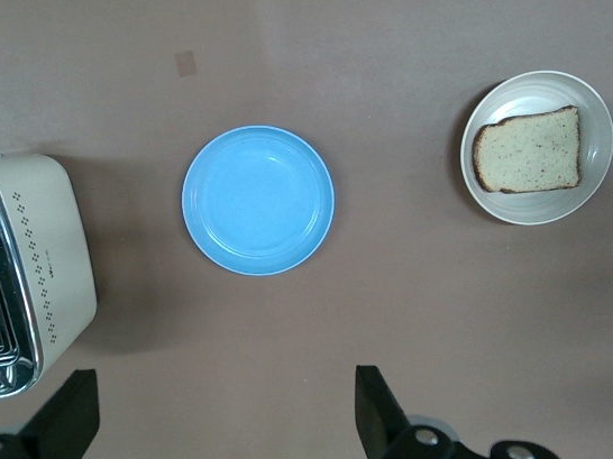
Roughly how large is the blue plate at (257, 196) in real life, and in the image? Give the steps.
Physical span ~ 20.0 cm
Edge pixels: (182, 200), (334, 200)
Apparent span = 334 - 182 = 152 px
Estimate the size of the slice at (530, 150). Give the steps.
Physical span ~ 13.6 cm
Edge pixels: (474, 155), (579, 146)
Apparent span = sqrt((579 - 474)**2 + (155 - 146)**2) = 105 px
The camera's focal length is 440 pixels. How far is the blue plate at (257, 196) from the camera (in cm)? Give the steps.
Depth = focal length * physical span / apparent span = 440 * 20.0 / 152 = 57.9 cm
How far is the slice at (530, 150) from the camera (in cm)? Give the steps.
Depth = focal length * physical span / apparent span = 440 * 13.6 / 105 = 57.0 cm
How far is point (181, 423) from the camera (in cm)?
65.3
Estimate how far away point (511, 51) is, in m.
0.562
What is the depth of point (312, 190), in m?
0.580
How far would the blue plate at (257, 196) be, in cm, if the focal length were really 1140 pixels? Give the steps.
Depth = focal length * physical span / apparent span = 1140 * 20.0 / 152 = 150.0 cm
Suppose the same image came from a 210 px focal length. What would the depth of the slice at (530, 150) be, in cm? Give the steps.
Depth = focal length * physical span / apparent span = 210 * 13.6 / 105 = 27.2 cm
